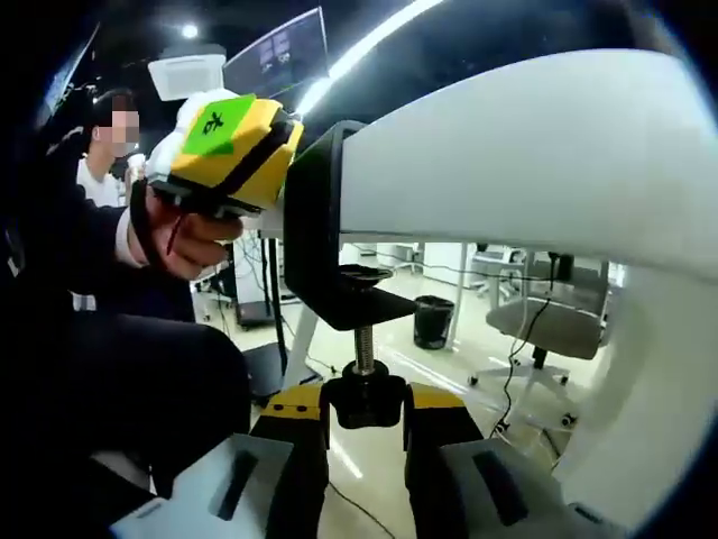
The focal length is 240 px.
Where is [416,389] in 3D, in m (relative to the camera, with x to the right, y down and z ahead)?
(0.019, 0.050, 0.090)

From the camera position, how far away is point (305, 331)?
0.720m

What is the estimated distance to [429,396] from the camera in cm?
8.4

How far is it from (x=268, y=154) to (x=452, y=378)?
1263 millimetres

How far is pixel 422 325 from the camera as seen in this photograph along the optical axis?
1414 mm

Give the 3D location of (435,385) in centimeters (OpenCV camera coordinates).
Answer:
(31.8, 56.6, 103.2)

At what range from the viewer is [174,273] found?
13.2 cm

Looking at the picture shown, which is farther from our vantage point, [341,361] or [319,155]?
[341,361]

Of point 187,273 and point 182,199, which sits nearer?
point 182,199

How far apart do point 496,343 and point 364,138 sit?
1.743m

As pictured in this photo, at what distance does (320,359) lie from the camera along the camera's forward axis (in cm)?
123.5

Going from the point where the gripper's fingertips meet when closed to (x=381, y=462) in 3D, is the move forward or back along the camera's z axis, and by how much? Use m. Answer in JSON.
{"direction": "forward", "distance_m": 0.458}

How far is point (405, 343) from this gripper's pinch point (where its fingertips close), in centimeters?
144.8

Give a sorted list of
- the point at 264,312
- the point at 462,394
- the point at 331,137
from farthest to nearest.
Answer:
the point at 264,312 → the point at 462,394 → the point at 331,137

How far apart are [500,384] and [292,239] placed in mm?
1276

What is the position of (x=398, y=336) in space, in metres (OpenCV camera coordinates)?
(0.196, 0.462, 1.601)

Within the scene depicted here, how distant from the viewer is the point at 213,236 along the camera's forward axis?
131 mm

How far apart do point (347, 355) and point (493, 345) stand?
985 millimetres

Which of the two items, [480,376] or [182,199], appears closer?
[182,199]

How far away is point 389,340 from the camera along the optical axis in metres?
1.524

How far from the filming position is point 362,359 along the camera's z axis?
96 mm

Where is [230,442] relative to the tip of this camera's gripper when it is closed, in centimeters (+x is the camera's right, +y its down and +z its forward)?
(-5.4, -0.3, -8.0)

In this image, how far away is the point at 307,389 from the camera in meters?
0.089

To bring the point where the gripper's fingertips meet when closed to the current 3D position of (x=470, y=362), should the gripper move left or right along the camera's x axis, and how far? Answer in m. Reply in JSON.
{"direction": "right", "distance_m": 0.574}

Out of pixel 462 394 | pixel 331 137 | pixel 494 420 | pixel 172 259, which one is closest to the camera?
pixel 331 137

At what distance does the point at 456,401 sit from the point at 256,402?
100.2 centimetres

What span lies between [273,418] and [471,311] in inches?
89.33
